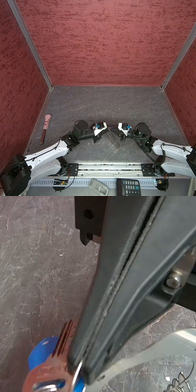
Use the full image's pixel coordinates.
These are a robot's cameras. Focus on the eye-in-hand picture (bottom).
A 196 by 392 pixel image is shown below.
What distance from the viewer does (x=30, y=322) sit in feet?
1.097

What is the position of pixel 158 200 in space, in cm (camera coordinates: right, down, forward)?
(2.4, -3.5, 9.7)

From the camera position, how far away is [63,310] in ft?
1.144

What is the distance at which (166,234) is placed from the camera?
9.4 centimetres

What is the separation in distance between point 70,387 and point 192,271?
0.295ft

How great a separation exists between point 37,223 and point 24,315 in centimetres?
23.8

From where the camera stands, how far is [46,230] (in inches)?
19.18

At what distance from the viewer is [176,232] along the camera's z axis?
9.4cm

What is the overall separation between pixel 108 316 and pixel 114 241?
0.095 ft

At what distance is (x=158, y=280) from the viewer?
0.311 feet

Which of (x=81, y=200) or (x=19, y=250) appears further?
(x=19, y=250)

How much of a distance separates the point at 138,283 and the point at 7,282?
341 mm

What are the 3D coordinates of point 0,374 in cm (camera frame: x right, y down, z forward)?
(-12.0, 9.1, 28.5)

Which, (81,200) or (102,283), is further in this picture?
(81,200)

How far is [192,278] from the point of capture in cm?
13.6

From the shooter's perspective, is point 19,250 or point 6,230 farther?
point 6,230

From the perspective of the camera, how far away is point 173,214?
9.6 centimetres

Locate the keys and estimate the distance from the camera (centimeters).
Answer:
[47,378], 8.9 centimeters
